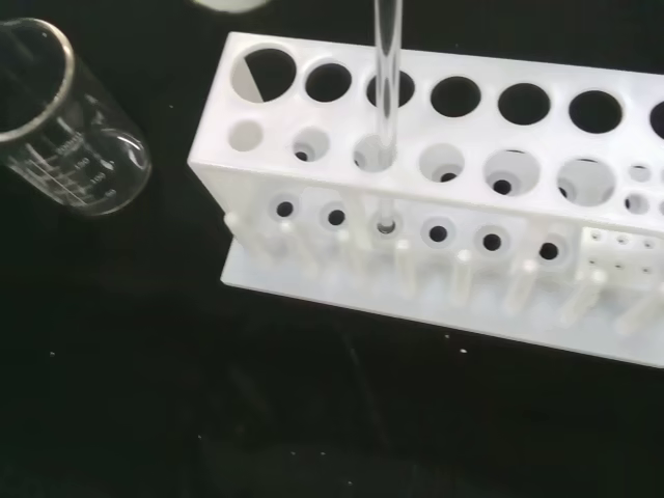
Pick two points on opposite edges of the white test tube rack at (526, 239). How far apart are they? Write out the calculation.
Actual size ≈ 13.2 cm
Edges: (420, 321), (447, 54)
Size in pixels = sqrt((447 - 420)^2 + (321 - 54)^2) = 268 px
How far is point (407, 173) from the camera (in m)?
0.261
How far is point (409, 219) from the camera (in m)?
0.343
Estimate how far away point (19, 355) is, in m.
0.354
